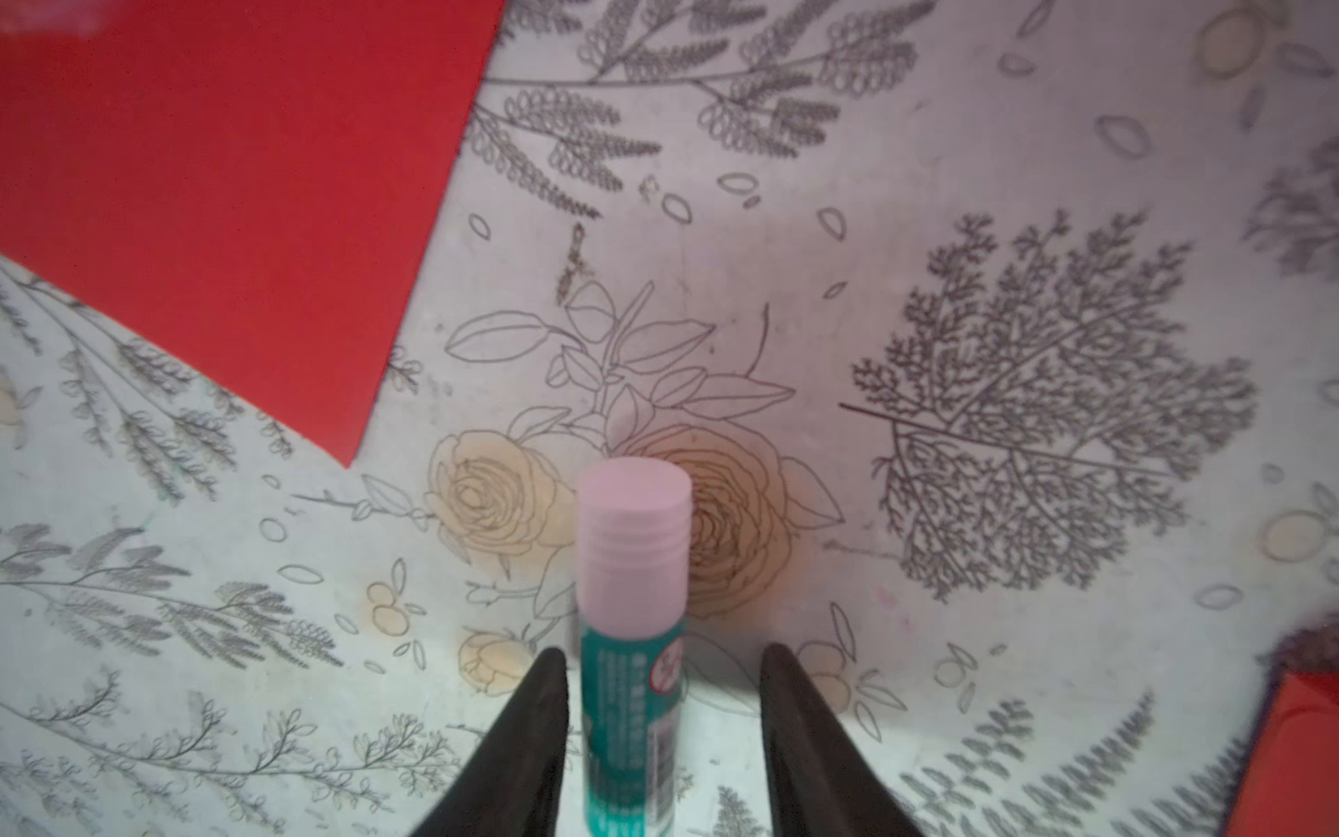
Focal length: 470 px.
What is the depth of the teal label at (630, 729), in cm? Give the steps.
Real span ≈ 1.7 cm
Endpoints: (584, 729), (676, 729)
Span in the image = 676 - 584 = 92 px
Distance from the camera = focal length × real span / span in the image = 470 × 1.7 / 92 = 8.7 cm
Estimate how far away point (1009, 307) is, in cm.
7.6
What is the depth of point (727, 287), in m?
0.080
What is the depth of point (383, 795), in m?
0.121
